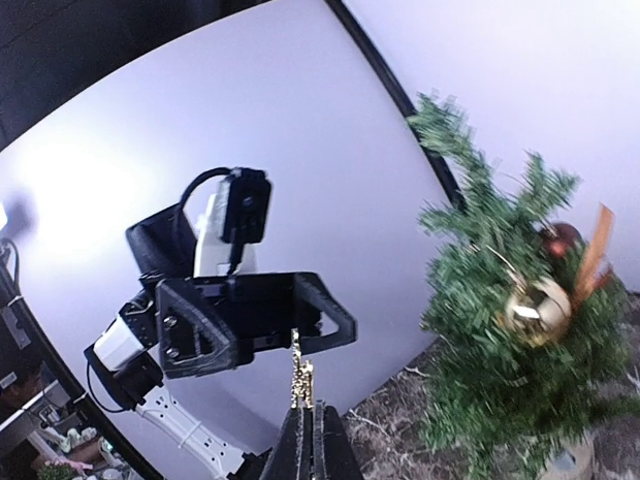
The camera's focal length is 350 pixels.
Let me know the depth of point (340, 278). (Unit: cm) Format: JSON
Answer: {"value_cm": 80}
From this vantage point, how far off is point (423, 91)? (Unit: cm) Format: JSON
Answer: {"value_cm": 78}
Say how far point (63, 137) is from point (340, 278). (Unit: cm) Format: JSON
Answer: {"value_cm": 70}
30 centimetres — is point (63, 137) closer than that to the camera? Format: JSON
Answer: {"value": false}
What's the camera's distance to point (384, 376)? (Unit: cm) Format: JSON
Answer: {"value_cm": 83}
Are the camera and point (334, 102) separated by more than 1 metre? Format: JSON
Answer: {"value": false}
